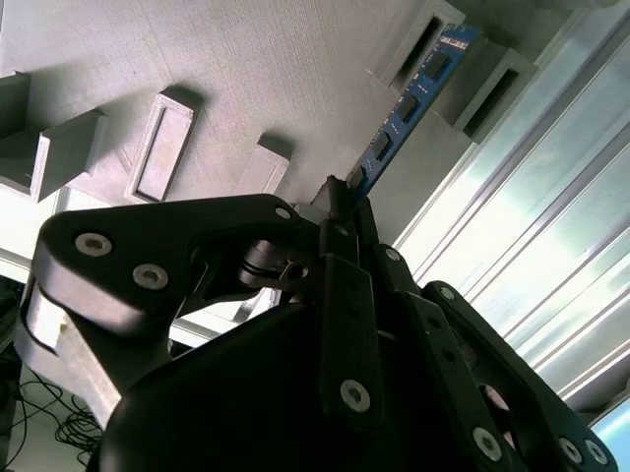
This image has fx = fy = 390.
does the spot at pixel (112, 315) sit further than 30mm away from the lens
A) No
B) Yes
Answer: B
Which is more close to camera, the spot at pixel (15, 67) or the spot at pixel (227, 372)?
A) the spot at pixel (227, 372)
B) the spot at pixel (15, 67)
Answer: A
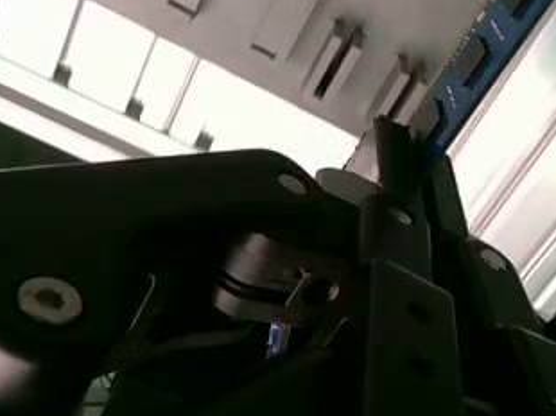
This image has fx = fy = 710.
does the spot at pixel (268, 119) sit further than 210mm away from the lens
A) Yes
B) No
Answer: A
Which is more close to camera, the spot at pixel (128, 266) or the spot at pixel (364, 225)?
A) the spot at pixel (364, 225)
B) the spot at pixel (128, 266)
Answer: B
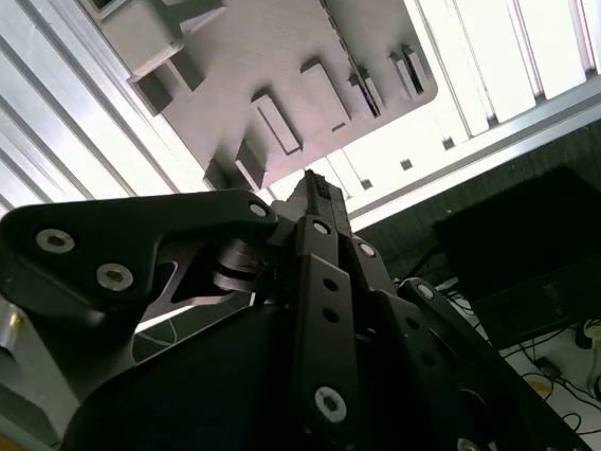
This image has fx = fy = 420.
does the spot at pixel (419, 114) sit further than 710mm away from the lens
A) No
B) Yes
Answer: A
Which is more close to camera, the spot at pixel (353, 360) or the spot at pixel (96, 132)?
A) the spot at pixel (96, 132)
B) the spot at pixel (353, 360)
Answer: B
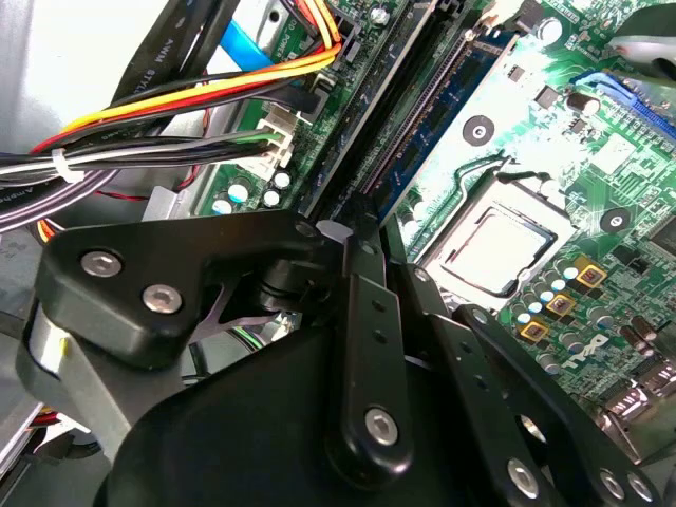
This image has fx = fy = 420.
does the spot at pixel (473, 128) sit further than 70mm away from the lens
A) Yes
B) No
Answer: A
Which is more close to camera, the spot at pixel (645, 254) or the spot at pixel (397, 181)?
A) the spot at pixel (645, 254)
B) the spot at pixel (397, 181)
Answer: B
